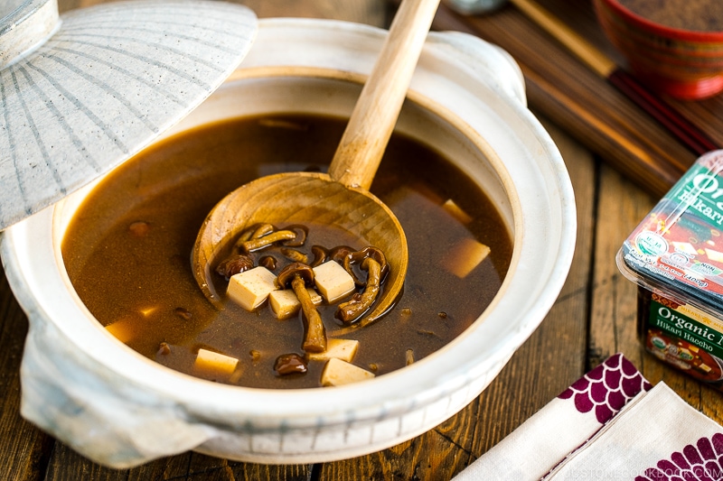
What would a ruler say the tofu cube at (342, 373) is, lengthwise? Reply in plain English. The span of the tofu cube at (342, 373) along its longest direction is 2.2 centimetres.
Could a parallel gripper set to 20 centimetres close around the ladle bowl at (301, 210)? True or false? true
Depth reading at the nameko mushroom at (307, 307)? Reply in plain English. From the look of it, the nameko mushroom at (307, 307) is 50.0 centimetres from the camera.
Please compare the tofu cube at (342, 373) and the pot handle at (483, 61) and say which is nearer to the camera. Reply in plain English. Between the pot handle at (483, 61) and the tofu cube at (342, 373), the nearer to the camera turns out to be the tofu cube.
